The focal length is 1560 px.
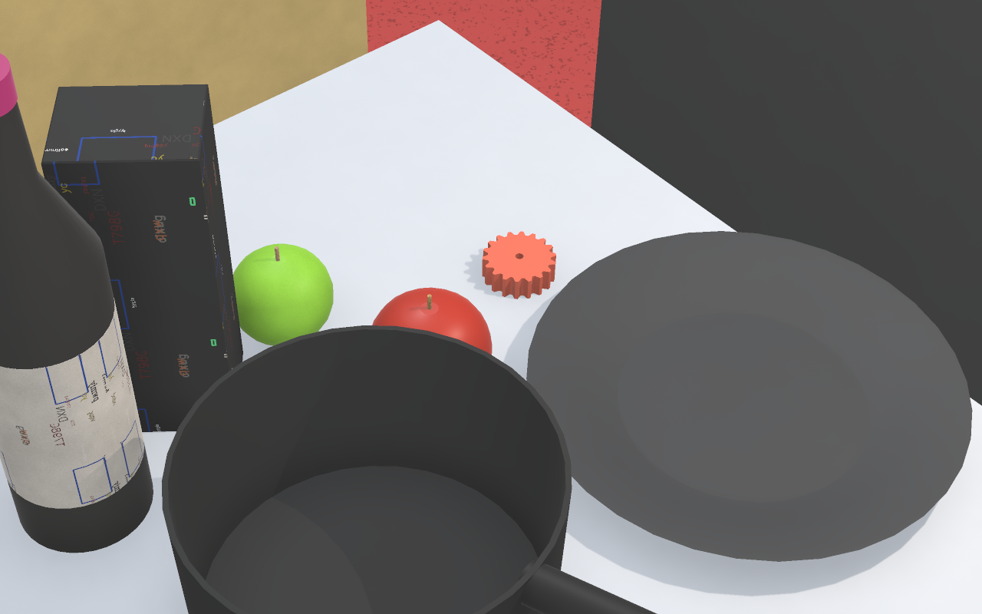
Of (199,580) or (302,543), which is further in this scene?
(302,543)

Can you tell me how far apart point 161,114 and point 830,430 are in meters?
0.432

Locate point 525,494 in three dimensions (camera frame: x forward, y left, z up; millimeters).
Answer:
(857, -19, -103)

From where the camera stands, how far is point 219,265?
0.862 m

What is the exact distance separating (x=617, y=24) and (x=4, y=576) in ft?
2.499

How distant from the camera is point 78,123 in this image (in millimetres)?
803

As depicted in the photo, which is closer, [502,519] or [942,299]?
[502,519]

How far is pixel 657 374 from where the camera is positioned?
3.170 ft

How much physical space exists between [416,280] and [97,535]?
0.905ft

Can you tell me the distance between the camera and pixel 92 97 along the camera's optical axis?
818 millimetres

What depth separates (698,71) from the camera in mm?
1328

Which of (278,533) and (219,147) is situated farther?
(219,147)

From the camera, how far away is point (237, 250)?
1043 millimetres

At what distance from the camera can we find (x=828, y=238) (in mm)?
1297

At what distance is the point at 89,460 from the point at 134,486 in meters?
0.049

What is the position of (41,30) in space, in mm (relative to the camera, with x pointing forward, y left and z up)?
(1129, 325, 200)

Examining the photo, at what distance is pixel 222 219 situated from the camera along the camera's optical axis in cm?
87.9

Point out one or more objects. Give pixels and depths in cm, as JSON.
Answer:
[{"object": "gear", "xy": [519, 265], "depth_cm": 101.6}, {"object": "box", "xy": [153, 232], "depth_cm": 81.7}]
